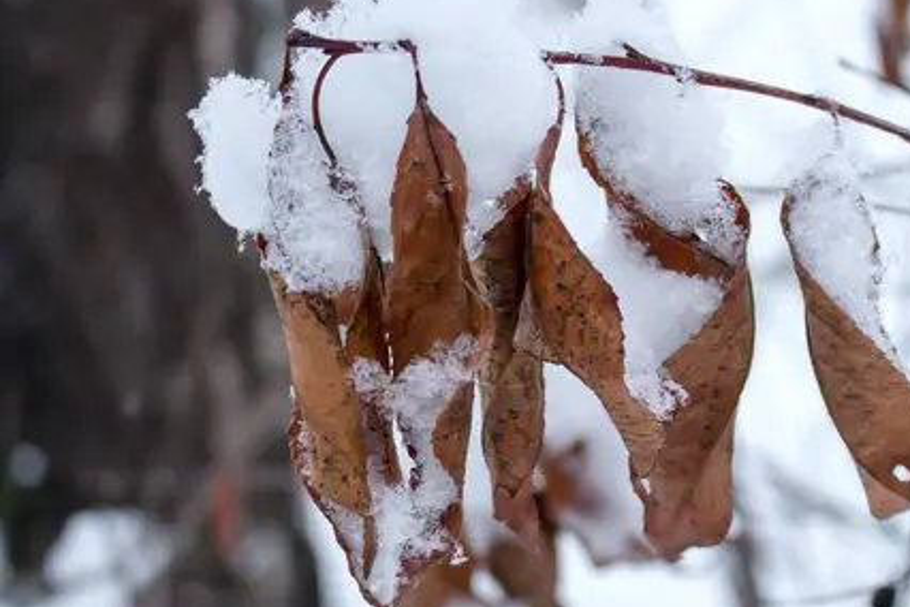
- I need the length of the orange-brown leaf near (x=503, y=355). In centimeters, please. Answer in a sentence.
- I make the orange-brown leaf near (x=503, y=355) about 5.6 cm.
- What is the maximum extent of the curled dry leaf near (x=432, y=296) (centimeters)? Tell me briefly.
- Approximately 5.6 cm.
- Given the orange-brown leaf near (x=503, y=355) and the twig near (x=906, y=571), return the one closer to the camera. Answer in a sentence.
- It looks like the orange-brown leaf is nearer.
